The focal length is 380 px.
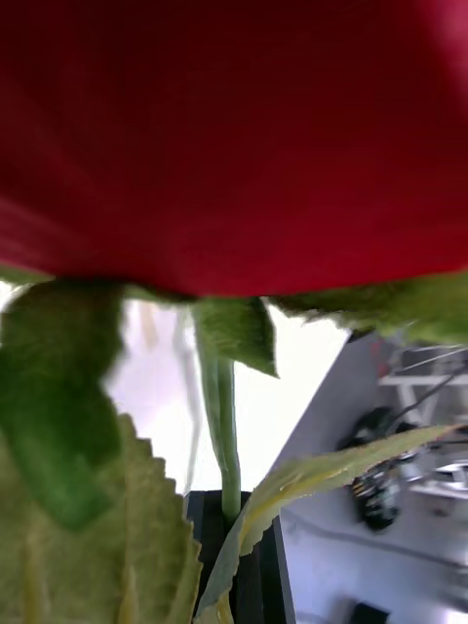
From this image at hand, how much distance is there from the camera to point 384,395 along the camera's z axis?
2832 millimetres

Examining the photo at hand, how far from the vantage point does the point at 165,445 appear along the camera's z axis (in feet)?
1.243

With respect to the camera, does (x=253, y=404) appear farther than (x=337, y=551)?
No

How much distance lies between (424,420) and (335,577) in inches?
57.26

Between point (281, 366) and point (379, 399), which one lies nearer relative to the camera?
point (281, 366)

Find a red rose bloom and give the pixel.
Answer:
(235, 136)

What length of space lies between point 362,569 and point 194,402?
247.5 cm

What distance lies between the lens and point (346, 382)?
7.871 ft

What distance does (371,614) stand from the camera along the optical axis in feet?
7.169

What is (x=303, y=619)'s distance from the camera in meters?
1.775

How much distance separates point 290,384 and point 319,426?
5.440ft

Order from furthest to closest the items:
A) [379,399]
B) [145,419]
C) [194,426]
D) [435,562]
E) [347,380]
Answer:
[435,562]
[379,399]
[347,380]
[194,426]
[145,419]

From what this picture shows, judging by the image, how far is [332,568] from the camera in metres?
2.016

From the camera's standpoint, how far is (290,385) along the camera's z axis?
0.564 m

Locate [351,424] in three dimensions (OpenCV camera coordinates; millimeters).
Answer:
(747, 703, 2380)

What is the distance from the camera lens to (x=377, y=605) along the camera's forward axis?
2356mm

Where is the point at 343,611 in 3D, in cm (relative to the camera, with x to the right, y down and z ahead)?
(60.7, 162.9, 205.1)

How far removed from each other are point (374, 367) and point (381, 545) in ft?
3.871
